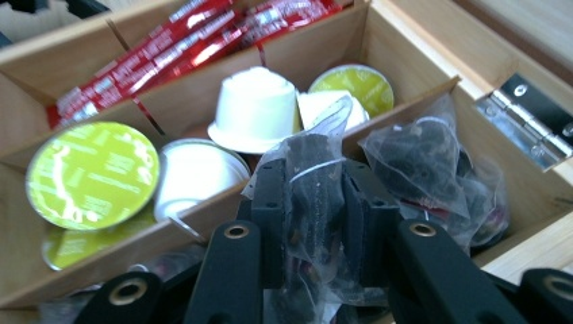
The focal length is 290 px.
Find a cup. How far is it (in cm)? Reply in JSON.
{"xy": [256, 122], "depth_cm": 14.1}
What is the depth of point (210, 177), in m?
0.139
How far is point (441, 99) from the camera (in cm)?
13.4
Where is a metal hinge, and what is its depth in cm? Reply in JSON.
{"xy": [522, 111], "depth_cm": 12.4}
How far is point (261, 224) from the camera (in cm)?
7.3
